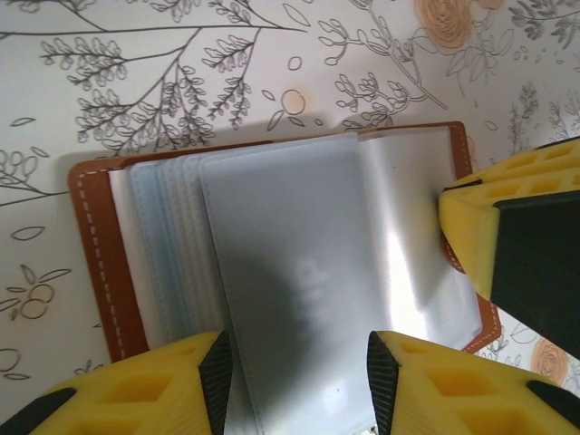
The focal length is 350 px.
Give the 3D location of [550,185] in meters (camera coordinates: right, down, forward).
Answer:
(0.078, -0.010, 0.105)

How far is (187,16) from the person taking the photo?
0.105 m

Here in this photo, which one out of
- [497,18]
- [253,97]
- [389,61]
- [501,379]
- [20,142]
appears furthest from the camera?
[497,18]

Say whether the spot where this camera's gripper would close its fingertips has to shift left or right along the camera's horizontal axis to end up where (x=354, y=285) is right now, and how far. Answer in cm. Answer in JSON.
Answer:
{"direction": "right", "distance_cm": 1.9}

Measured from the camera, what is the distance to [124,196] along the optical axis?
91 mm

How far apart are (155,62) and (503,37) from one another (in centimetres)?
17.8

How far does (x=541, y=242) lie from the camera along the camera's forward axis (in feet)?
0.321

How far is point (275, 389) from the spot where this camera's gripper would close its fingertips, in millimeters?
20

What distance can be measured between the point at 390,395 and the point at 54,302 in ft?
0.276

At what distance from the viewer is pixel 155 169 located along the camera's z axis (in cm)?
9.2

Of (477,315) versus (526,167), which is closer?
(526,167)

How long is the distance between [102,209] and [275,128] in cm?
5.9

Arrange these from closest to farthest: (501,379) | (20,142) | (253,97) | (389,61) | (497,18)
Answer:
(501,379) → (20,142) → (253,97) → (389,61) → (497,18)

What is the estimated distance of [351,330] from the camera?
116 millimetres

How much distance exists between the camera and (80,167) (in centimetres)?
9.1

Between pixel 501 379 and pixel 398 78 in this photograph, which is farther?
pixel 398 78

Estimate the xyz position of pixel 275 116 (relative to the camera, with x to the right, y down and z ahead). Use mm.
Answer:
(-6, -34, 119)

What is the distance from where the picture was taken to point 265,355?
102 millimetres

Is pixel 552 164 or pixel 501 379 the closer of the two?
pixel 501 379

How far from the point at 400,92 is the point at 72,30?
0.117 meters

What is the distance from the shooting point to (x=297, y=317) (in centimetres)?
10.6

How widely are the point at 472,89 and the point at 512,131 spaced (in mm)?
37

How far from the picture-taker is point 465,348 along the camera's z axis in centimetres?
15.5

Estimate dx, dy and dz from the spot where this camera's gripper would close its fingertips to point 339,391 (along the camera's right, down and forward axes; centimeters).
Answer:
(1.3, 2.2, 2.1)

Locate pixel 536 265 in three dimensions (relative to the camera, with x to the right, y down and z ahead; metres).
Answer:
(0.071, 0.014, 0.101)

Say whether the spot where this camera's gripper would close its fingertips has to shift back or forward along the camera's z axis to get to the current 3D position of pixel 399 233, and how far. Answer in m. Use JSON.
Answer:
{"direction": "forward", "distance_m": 0.037}

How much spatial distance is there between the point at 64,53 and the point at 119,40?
0.046ft
